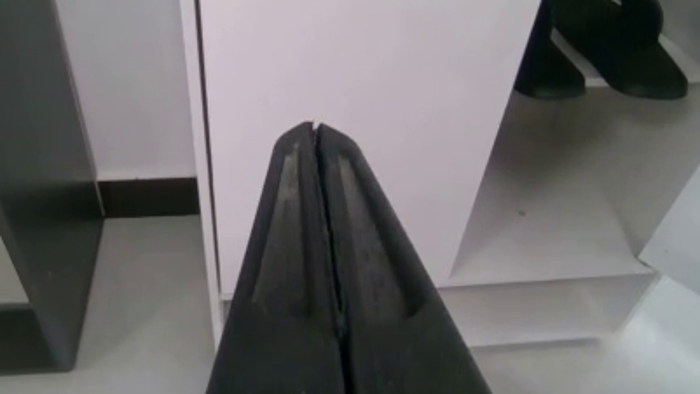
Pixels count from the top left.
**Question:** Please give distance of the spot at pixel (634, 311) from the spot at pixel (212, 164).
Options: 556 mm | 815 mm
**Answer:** 556 mm

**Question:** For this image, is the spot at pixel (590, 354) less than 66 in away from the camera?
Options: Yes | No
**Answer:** Yes

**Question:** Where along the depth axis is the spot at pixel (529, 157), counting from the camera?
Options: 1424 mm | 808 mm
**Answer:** 808 mm

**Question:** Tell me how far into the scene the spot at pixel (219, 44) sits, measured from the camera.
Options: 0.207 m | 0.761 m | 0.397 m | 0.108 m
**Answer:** 0.397 m

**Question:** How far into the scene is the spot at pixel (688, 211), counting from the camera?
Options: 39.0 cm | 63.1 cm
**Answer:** 63.1 cm

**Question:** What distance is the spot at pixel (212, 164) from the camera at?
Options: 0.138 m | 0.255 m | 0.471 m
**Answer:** 0.471 m

